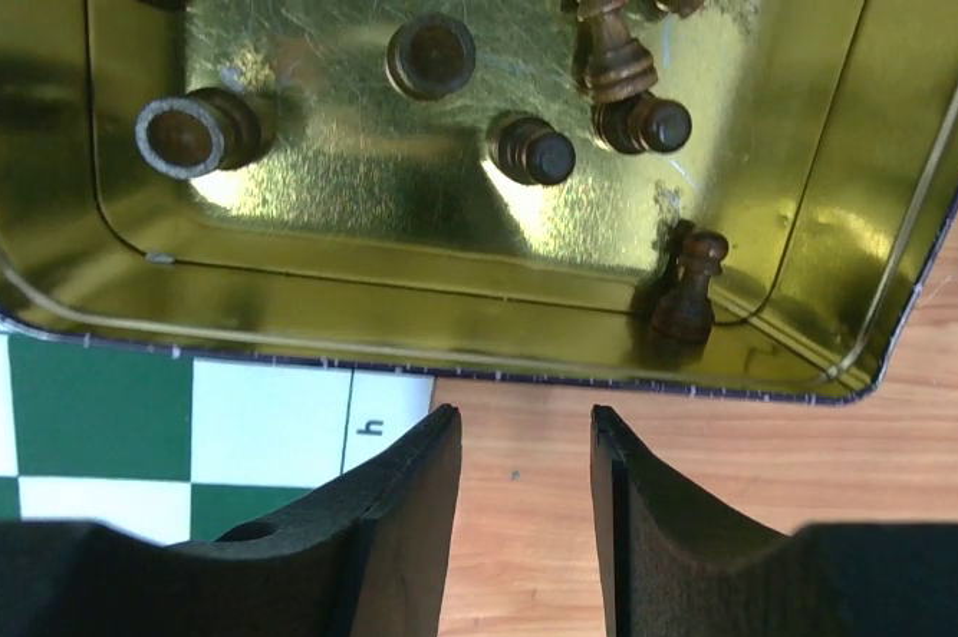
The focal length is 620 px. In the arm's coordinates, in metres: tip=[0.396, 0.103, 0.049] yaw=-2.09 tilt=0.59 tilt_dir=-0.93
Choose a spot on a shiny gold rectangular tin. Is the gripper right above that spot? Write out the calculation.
Shiny gold rectangular tin: at (365, 251)
Spot straight below the gripper: (503, 381)
Error right in the image ≈ -0.033 m
Error up in the image ≈ 0.039 m
Image right, in the arm's axes = (cos(yaw), sin(yaw)) = (cos(-2.09), sin(-2.09)) = (-0.496, -0.868)
Image up, in the arm's axes = (-sin(yaw), cos(yaw)) = (0.868, -0.496)
Move = error right · image right + error up · image up = -0.033 · (-0.496, -0.868) + 0.039 · (0.868, -0.496) = (0.050, 0.009) m
Goal = tip + move = (0.396, 0.103) + (0.050, 0.009) = (0.446, 0.112) m
Length of the move = √(0.050² + 0.009²) = 0.051 m
Lined up (within 0.02 m)? 0.051 ≥ 0.02, so no
